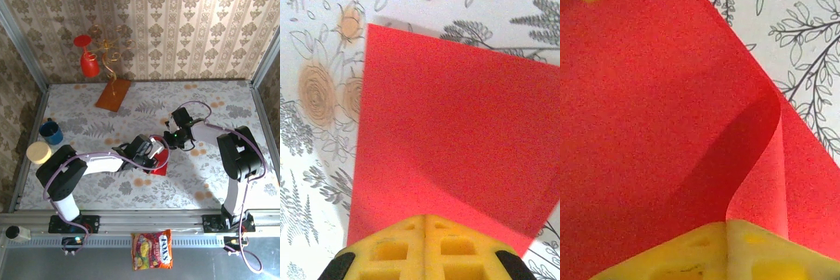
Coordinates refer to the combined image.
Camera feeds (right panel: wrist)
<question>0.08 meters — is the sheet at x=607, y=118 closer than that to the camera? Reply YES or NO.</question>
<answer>NO</answer>
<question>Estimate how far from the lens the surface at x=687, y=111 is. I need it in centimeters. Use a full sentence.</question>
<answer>The surface at x=687, y=111 appears at a camera distance of 12.1 centimeters.</answer>
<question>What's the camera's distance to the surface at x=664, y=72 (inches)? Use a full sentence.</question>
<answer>From the lens, the surface at x=664, y=72 is about 4.8 inches away.</answer>
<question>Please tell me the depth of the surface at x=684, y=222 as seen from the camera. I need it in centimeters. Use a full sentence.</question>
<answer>The depth of the surface at x=684, y=222 is 11.7 centimeters.</answer>
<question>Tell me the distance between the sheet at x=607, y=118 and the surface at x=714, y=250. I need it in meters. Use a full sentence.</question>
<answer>The straight-line distance between the sheet at x=607, y=118 and the surface at x=714, y=250 is 0.059 meters.</answer>
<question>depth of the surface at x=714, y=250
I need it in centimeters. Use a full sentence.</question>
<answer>In camera coordinates, the surface at x=714, y=250 has a depth of 7.7 centimeters.</answer>
